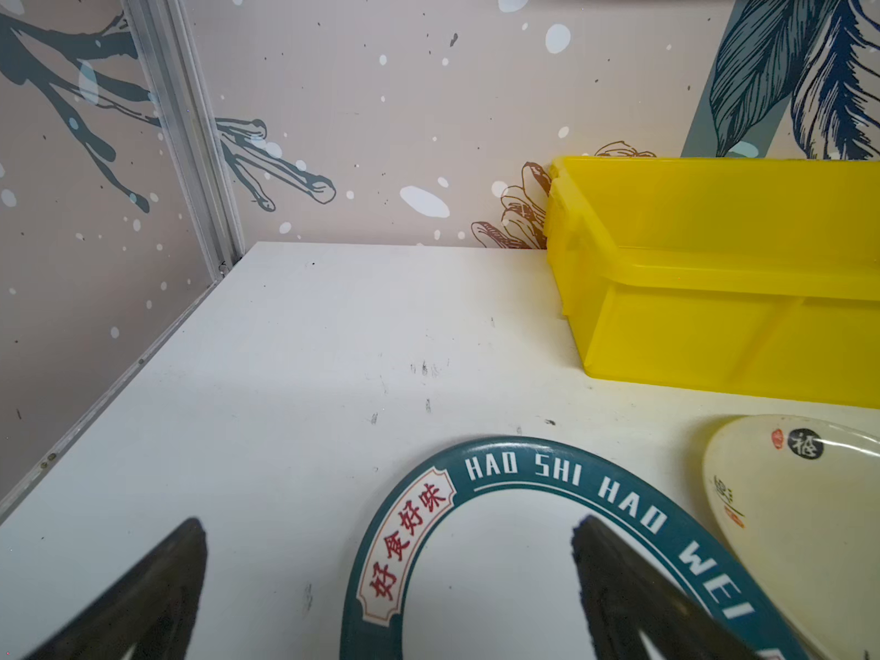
Best lateral move for the gripper to clear the HAO SHI HAO WEI plate at pixel <465, 583>: left.
If the yellow plastic bin at pixel <795, 308> were picked up and set down at the HAO SHI HAO WEI plate at pixel <465, 583>, it would have traveled across the image to the left.
The yellow plastic bin at pixel <795, 308> is the target; the vertical direction the HAO SHI HAO WEI plate at pixel <465, 583> needs to travel in the image is up.
